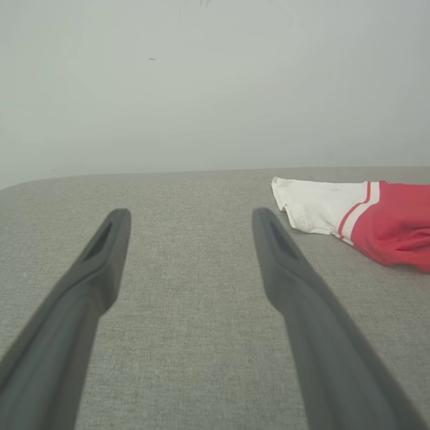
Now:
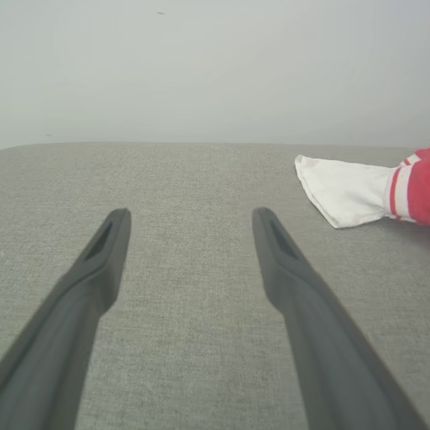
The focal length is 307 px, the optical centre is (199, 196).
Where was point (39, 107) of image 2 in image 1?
[44, 145]
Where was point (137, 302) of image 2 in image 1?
[144, 307]
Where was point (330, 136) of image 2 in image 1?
[312, 159]
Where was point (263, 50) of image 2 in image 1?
[245, 86]
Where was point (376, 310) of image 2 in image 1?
[343, 303]
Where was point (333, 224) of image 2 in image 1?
[308, 235]
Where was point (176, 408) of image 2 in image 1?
[180, 388]
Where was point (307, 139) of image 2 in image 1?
[291, 162]
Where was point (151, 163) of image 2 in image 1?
[150, 192]
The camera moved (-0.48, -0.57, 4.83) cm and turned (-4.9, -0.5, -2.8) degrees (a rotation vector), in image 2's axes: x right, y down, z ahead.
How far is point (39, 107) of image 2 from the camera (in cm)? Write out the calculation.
Same point in image 1: (44, 145)
Lens distortion: small
Without the rotation = (44, 145) rotated by (4.9, 0.5, 2.8) degrees = (48, 110)
Parallax in x = 48 - 39 = 9 px, too small to triangulate
Depth by eye ≈ 64.1 cm
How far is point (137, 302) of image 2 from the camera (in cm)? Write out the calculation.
Same point in image 1: (144, 307)
Lens distortion: small
Without the rotation = (144, 307) rotated by (4.9, 0.5, 2.8) degrees = (144, 275)
Parallax in y = 275 - 302 = -27 px
Pixels from centre = 275 - 196 = 79 px
Depth = (focal length * move down - pixels from centre * move ahead) / parallax = (307 * (-0.57) - 79 * 4.83) / (-27) = (-174.99 - 381.57) / (-27) = -556.56 / (-27) = 20.6 cm
